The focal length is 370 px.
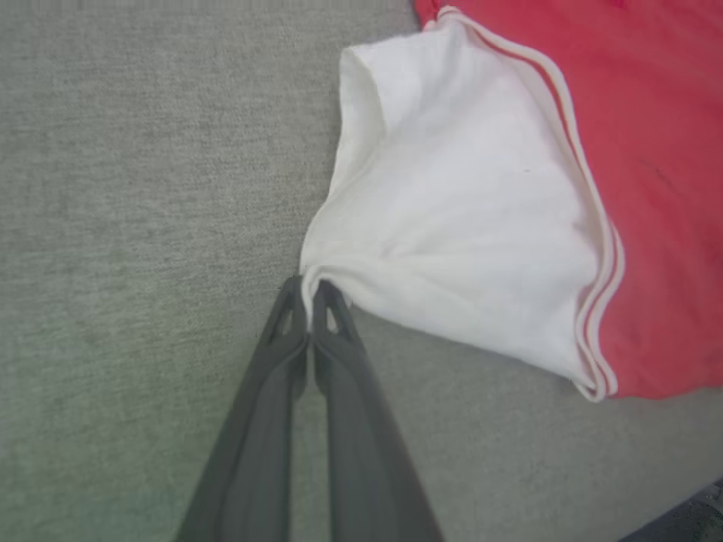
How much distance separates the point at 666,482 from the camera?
152 mm

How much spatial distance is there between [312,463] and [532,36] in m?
0.200

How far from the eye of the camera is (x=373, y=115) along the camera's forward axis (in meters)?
0.129

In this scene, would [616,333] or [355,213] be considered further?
[616,333]

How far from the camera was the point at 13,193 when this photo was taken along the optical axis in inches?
3.79

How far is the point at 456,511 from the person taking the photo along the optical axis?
0.400ft

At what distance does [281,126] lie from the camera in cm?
12.7

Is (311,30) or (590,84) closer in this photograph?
(311,30)

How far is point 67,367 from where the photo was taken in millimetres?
93

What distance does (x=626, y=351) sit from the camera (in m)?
0.148

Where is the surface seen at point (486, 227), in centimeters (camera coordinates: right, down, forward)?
(4.3, -1.5, 13.3)

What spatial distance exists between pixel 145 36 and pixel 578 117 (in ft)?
0.602

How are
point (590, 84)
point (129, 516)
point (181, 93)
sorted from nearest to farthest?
point (129, 516), point (181, 93), point (590, 84)

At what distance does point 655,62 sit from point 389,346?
0.698 ft

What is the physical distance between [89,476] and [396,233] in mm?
113

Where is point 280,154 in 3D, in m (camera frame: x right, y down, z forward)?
(-0.028, -0.040, 0.124)

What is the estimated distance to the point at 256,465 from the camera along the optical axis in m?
0.055

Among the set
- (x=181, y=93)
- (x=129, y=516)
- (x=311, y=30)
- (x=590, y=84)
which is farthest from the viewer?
(x=590, y=84)

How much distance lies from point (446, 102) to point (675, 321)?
133 millimetres

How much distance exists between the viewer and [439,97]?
0.136 m

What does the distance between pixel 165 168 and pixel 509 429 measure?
146 mm

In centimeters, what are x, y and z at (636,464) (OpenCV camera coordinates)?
(10.6, 7.5, 14.8)

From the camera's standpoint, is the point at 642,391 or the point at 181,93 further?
the point at 642,391
